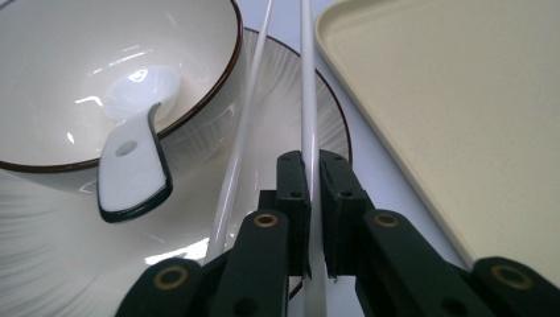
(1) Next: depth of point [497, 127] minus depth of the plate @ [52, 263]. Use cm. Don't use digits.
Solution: three centimetres
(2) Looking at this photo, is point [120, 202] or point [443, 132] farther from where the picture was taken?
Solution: point [443, 132]
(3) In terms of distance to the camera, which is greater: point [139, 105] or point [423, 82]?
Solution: point [423, 82]
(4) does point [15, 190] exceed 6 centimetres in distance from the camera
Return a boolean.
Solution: true
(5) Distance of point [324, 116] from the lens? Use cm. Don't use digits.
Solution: fifteen centimetres
